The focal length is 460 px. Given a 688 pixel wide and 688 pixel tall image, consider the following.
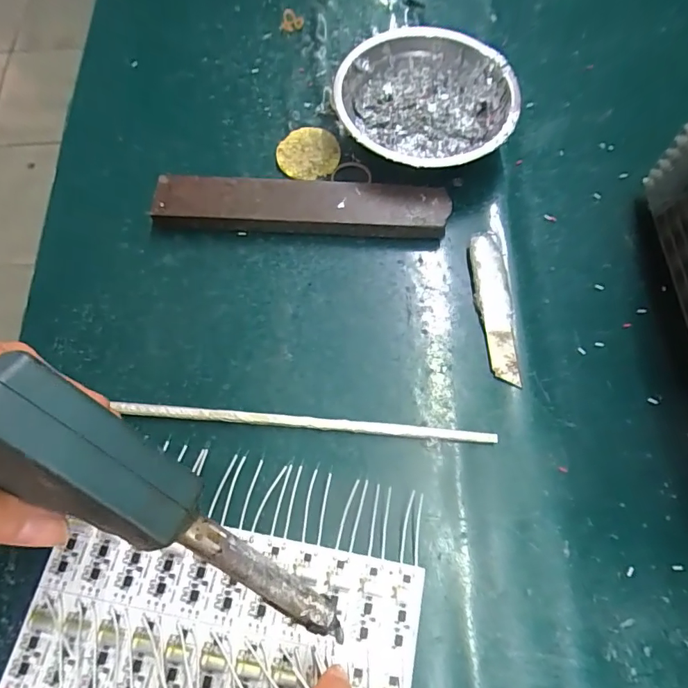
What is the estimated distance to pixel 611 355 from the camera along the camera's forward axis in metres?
0.282

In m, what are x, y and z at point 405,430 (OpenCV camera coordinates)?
(0.036, 0.050, 0.264)

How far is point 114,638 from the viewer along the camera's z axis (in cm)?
22.7

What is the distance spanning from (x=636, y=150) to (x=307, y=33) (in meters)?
0.271

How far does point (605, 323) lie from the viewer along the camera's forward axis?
289 millimetres

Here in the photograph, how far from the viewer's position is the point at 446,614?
0.234 m

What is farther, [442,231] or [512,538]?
[442,231]

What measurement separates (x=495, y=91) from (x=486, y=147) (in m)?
0.059

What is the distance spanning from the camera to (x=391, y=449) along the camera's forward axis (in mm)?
263

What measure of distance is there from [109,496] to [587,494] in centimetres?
24.1

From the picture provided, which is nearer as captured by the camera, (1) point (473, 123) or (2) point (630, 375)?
(2) point (630, 375)

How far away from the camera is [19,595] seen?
23.8 cm

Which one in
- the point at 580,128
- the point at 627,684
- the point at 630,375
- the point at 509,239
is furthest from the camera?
the point at 580,128

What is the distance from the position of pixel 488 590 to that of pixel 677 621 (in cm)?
9.7

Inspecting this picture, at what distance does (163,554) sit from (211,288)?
0.534 ft

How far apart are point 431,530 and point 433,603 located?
1.42 inches

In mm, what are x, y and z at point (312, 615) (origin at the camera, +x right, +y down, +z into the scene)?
(-13, 115, 191)

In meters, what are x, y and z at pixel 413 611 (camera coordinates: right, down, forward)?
(0.036, 0.139, 0.234)

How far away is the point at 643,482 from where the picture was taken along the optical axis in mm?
257

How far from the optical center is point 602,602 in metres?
0.235

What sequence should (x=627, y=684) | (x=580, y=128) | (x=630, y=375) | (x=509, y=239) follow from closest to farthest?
1. (x=627, y=684)
2. (x=630, y=375)
3. (x=509, y=239)
4. (x=580, y=128)

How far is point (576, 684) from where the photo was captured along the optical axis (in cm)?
22.2

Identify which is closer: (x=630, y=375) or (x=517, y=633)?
(x=517, y=633)
